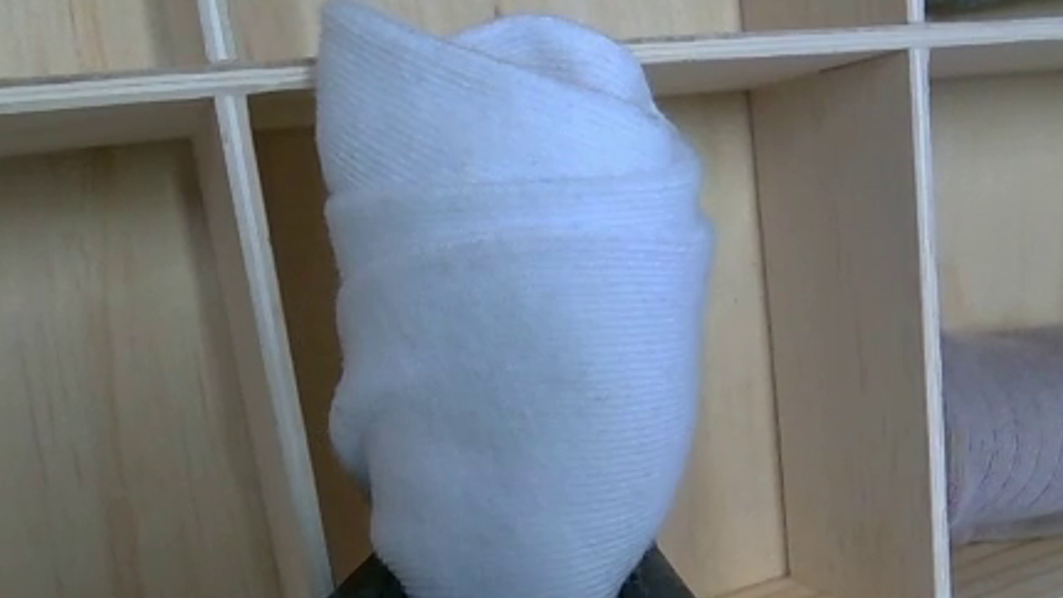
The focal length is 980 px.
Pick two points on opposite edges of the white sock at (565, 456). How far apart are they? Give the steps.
Actual size: about 4.2 cm
Edge pixels: (348, 467), (687, 450)
Apparent size = sqrt((687 - 348)^2 + (467 - 450)^2) = 339 px
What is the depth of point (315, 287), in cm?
16.9
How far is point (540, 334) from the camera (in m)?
0.105
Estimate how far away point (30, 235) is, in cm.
15.0
